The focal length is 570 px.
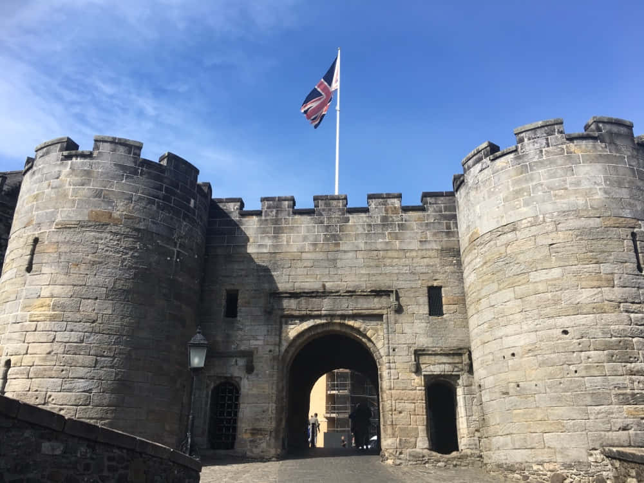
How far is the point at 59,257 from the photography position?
1121 centimetres

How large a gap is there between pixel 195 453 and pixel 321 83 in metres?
12.2

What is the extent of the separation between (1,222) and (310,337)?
8233mm

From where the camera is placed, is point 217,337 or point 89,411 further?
point 217,337

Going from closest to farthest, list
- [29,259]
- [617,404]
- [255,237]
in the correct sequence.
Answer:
[617,404], [29,259], [255,237]

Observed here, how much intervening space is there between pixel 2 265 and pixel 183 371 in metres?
5.50

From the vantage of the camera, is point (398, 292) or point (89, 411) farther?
point (398, 292)

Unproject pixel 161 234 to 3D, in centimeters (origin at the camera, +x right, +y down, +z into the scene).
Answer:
(-346, -15, 1230)

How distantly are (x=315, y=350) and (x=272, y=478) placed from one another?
667 cm

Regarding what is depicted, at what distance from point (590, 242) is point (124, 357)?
8920mm

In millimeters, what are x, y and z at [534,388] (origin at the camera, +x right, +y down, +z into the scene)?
(3694, 2550, 9953)

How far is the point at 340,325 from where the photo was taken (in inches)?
522

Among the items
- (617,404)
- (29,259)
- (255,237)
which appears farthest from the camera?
(255,237)

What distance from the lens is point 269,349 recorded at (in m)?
13.1

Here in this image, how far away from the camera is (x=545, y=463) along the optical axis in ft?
31.1

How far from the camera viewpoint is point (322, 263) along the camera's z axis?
13.7m

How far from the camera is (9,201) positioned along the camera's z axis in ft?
47.4

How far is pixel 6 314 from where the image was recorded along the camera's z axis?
11.1 meters

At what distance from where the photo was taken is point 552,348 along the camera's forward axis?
392 inches

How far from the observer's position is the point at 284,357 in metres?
13.1

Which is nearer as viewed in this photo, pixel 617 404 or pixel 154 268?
pixel 617 404

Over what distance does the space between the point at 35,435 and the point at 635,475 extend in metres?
7.91

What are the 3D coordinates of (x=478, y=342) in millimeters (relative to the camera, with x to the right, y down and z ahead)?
(3180, 2044, 11594)
